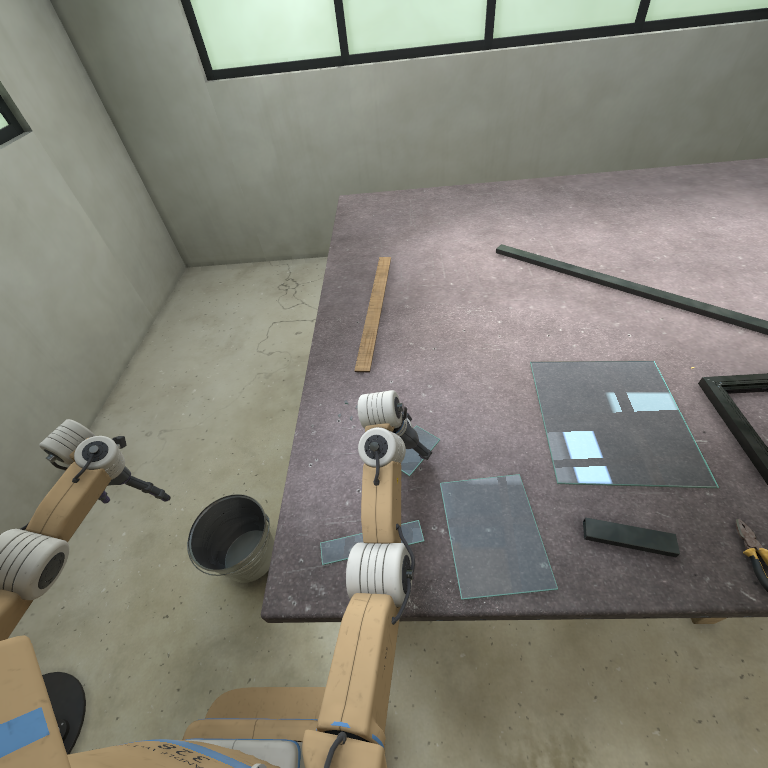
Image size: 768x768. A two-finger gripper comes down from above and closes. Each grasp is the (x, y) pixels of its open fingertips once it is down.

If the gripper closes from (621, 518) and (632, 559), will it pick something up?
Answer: Yes

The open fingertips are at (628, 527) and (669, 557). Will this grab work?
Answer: No

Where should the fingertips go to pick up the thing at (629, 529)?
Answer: [[626, 523], [630, 553]]

